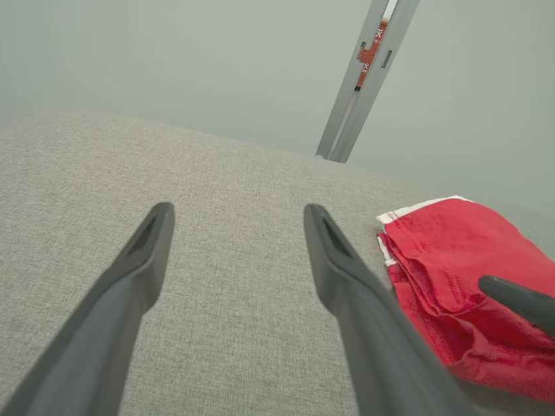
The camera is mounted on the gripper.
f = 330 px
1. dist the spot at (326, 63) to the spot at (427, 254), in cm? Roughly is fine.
around 54 cm
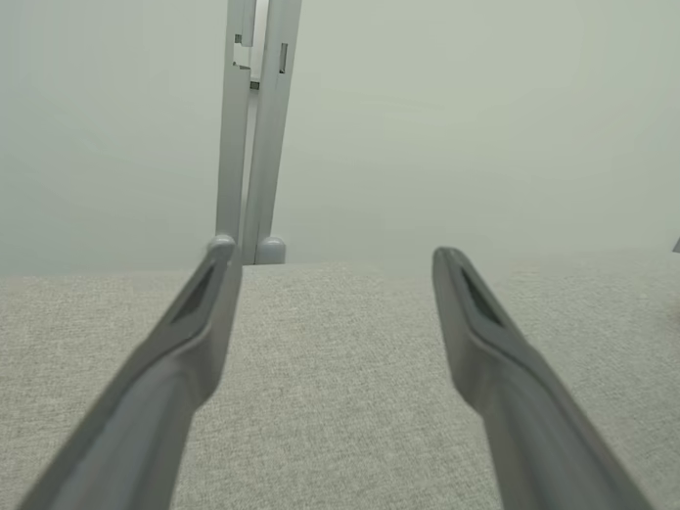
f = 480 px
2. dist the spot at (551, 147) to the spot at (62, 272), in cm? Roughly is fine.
around 76 cm
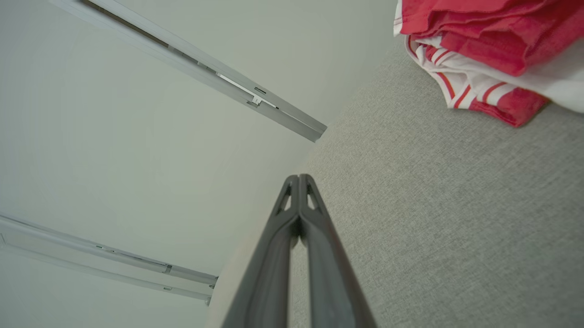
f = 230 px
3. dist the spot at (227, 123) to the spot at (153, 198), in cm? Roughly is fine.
around 49 cm
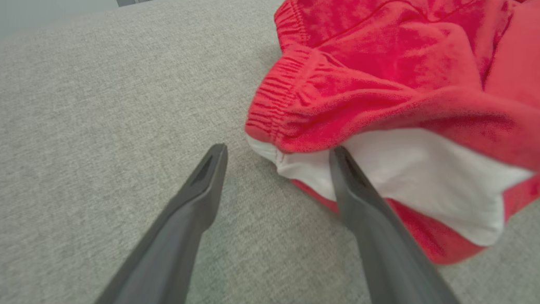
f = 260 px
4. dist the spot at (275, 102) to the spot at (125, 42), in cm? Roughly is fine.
around 16 cm
